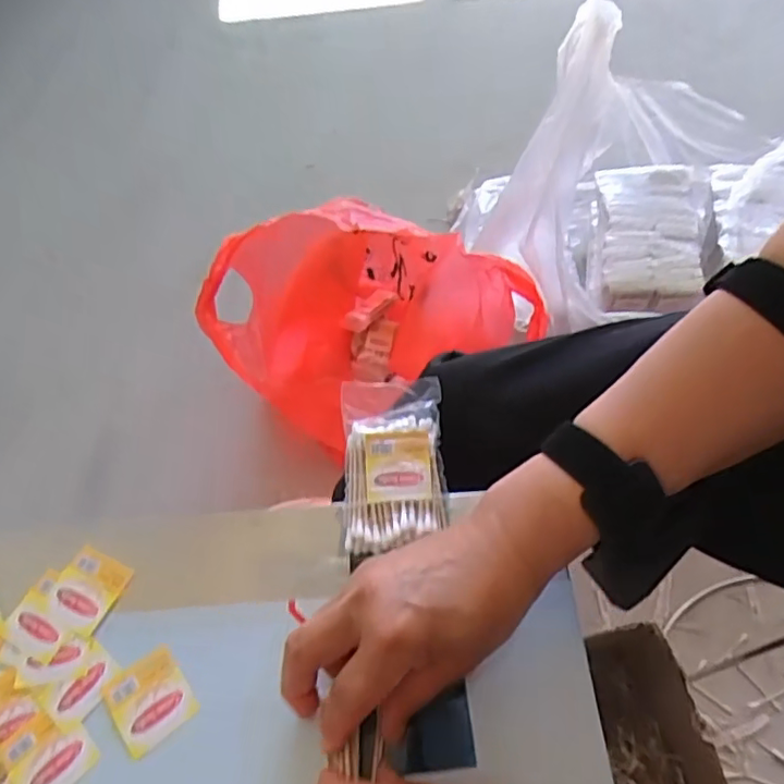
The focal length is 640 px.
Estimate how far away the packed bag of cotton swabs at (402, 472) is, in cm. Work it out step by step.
Opposite edges: (434, 378), (350, 568)
Real size ≈ 12.8 cm
Size in the image = √((434 − 350)² + (568 − 378)²) = 208 px
Distance = focal length × real size ÷ size in the image = 640 × 12.8 ÷ 208 = 39.4 cm
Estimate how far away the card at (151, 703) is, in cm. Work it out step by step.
Opposite edges: (114, 725), (187, 680)
Real size ≈ 4.6 cm
Size in the image = √((187 − 114)² + (725 − 680)²) = 86 px
Distance = focal length × real size ÷ size in the image = 640 × 4.6 ÷ 86 = 34.2 cm
